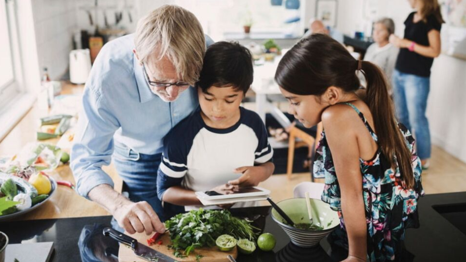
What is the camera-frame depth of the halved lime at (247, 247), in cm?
125.4
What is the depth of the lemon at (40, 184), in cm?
165.7
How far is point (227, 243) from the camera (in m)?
1.241
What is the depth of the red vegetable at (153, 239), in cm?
128.0
